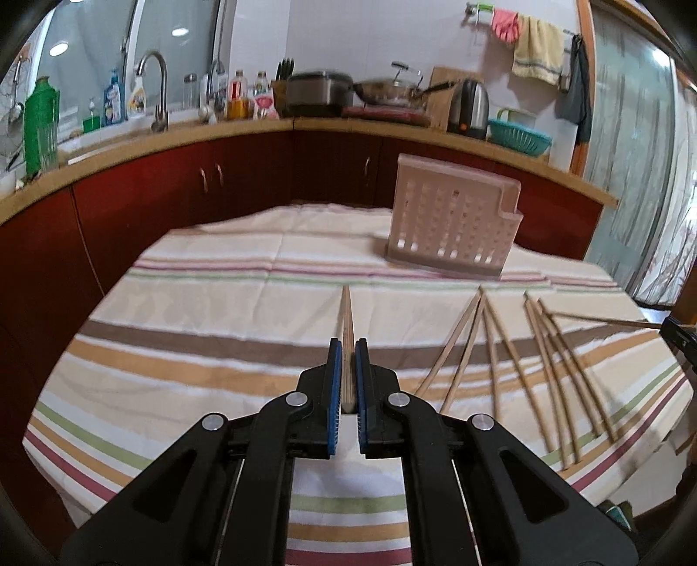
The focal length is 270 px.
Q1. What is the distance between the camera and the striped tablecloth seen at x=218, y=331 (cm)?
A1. 24.9 cm.

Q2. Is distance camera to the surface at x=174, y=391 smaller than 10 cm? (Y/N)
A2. N.

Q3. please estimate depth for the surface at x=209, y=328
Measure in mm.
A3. 250 mm.

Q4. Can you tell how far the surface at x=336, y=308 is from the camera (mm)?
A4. 294 mm.

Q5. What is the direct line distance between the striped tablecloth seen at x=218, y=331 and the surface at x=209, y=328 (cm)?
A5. 1.2 cm.

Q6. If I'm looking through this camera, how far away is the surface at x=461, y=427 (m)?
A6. 0.067 m.

